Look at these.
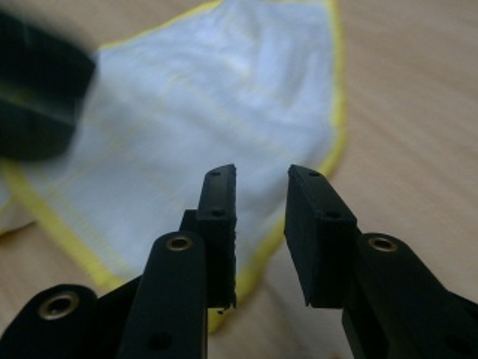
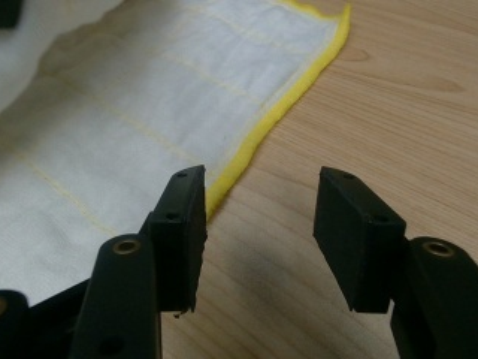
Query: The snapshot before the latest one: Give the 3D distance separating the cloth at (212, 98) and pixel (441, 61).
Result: ~14.6 cm
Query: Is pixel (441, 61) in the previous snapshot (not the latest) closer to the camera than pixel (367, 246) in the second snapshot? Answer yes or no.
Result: no
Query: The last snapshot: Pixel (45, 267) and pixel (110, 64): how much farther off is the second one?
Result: ~6.4 cm
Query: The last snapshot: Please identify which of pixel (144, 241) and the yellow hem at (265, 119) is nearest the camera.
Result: pixel (144, 241)
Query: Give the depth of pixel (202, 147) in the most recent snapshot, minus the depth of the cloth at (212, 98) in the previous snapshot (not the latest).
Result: -4.4 cm
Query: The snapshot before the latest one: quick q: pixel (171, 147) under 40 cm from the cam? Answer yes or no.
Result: yes
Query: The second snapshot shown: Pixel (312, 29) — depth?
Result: ~20.1 cm
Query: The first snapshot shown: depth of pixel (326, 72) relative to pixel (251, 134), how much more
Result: ~3.0 cm
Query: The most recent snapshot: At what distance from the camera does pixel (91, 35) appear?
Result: ~20.3 cm
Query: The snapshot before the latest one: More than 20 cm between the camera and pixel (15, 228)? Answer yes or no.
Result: no
